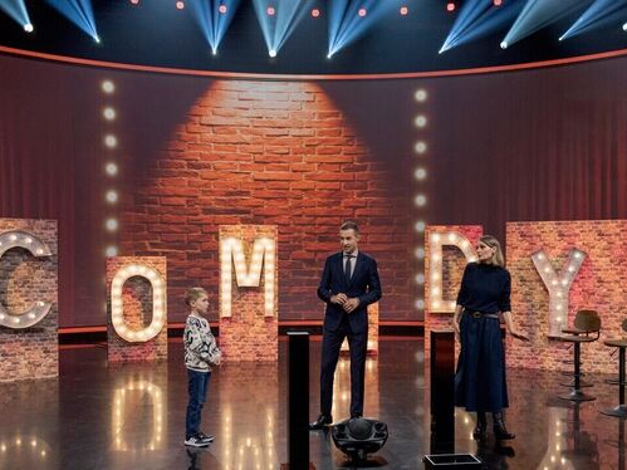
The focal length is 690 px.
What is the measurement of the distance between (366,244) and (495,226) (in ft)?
7.01

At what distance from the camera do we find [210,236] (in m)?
11.5

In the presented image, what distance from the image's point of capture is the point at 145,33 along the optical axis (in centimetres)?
1109

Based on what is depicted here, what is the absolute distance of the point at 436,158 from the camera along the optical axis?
37.8ft

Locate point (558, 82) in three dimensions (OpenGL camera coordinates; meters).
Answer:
(3.85, 2.40, -10.79)

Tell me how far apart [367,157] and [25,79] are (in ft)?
17.7

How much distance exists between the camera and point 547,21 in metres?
10.6

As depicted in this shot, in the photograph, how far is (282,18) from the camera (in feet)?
36.7

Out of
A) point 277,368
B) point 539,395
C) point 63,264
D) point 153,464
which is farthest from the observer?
point 63,264

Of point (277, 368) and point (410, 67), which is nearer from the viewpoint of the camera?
point (277, 368)

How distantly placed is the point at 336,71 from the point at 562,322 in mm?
5666

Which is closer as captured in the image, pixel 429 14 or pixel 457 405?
pixel 457 405

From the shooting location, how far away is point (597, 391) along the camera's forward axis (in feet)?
23.7

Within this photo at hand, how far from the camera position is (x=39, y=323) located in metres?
8.10

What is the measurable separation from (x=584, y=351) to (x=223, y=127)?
6546 mm

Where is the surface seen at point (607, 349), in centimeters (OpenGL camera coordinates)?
(350, -137, -816)

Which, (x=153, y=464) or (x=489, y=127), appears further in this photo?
(x=489, y=127)

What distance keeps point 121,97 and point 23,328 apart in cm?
448

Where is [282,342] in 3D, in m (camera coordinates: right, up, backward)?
(-0.49, -1.67, -10.83)

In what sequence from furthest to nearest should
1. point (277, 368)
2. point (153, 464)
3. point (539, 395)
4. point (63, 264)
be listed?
point (63, 264) > point (277, 368) > point (539, 395) > point (153, 464)

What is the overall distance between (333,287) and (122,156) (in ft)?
21.2

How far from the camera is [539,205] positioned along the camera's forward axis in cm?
1093

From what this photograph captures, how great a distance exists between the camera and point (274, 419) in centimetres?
598
